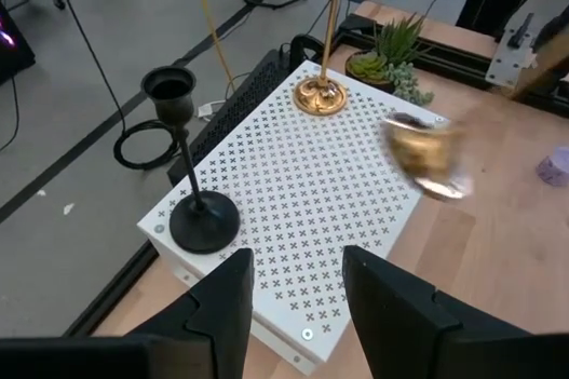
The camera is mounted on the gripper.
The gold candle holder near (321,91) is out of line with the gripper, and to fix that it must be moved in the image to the left.
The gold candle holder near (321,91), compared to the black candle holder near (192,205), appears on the right side in the image.
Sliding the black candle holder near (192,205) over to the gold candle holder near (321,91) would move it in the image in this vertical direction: up.
